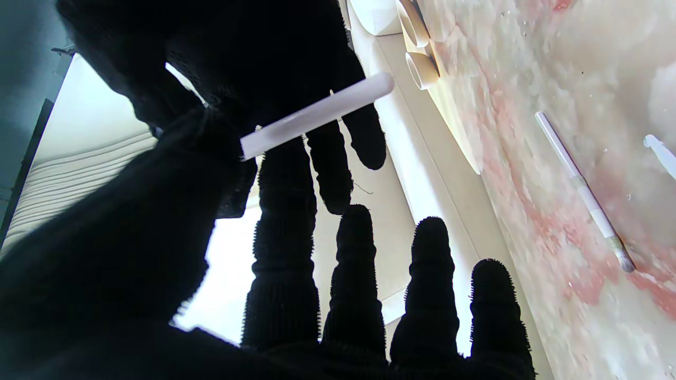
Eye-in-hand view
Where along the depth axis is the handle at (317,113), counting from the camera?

Its depth is about 0.110 m.

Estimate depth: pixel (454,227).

I'd estimate 0.514 m.

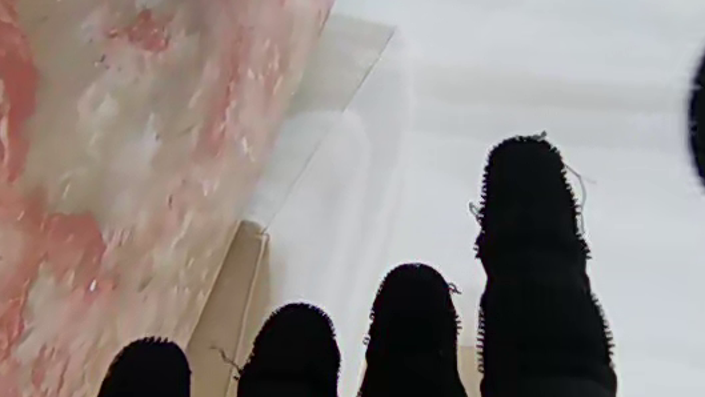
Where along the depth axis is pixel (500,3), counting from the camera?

Its depth is about 0.741 m.

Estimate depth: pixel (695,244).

I'd estimate 0.612 m.

